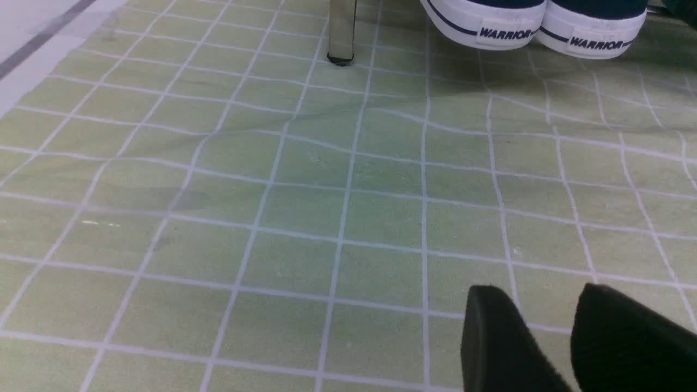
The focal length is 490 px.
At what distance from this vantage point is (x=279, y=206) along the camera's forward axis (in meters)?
0.290

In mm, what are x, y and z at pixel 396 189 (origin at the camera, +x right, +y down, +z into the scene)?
(29, -8, 310)

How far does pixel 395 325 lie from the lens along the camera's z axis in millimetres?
242

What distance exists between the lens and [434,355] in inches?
9.17

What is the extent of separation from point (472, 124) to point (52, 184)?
281 mm

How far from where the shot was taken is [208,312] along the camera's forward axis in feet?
0.775

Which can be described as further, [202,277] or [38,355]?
[202,277]

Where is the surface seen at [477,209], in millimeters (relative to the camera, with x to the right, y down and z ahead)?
(78, 4, 306)

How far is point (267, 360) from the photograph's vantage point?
8.77 inches

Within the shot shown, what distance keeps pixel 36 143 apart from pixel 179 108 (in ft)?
0.298

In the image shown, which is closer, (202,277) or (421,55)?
(202,277)

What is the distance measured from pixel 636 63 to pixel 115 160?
1.503 ft

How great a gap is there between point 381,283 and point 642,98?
31.3 cm

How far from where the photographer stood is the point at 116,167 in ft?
0.974

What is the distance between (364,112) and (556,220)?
15.4cm

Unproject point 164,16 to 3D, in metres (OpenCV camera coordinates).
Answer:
(-0.168, -0.168, 0.447)

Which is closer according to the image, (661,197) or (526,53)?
(661,197)

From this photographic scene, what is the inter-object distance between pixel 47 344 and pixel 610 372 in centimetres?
22.0

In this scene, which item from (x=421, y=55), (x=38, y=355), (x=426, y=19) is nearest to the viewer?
(x=38, y=355)

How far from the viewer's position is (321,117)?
14.03 inches

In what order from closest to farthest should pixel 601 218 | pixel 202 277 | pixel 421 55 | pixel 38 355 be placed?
pixel 38 355, pixel 202 277, pixel 601 218, pixel 421 55

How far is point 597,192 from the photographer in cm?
32.8

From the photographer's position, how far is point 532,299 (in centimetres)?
26.2
